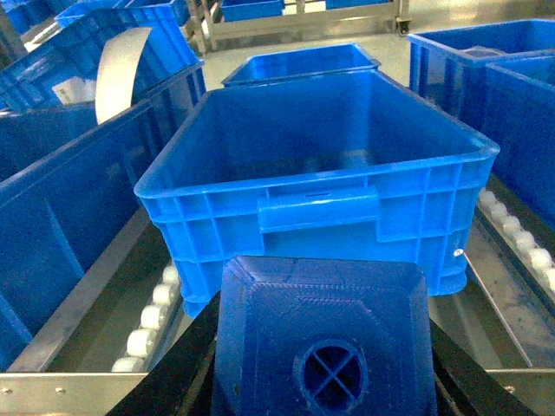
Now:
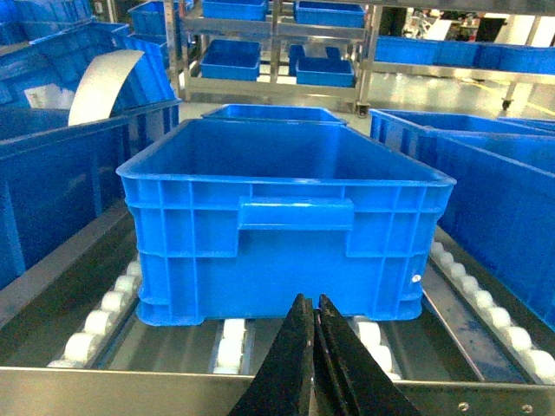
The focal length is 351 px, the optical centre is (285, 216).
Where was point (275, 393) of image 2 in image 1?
on the gripper
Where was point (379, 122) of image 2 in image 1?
[419, 50]
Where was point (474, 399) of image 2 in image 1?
[523, 383]
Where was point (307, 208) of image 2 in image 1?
[327, 204]
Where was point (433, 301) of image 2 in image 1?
[478, 272]
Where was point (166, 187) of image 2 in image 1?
[183, 201]
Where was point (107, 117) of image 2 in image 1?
[128, 106]
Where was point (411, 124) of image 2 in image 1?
[455, 52]
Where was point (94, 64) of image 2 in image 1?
[106, 51]
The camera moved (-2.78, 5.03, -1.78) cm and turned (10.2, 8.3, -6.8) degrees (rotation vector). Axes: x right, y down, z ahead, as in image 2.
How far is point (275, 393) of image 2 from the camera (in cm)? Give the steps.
In image 1: it moves with the camera, so can't triangulate
Estimated depth: about 6.3 cm
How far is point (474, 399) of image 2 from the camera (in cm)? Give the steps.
In image 1: (523, 383)
Lens distortion: small
With the camera's turn undone = (523, 383) rotated by (-10.2, -8.3, 6.8) degrees = (451, 475)
Disparity in y = 475 - 399 = 76 px
Pixels from centre = 475 - 216 = 259 px
Depth = (focal length * move down - pixels from centre * move ahead) / disparity = (351 * 5.03 - 259 * (-1.78)) / 76 = (1765.53 - (-461.02)) / 76 = 2226.55 / 76 = 29.3 cm
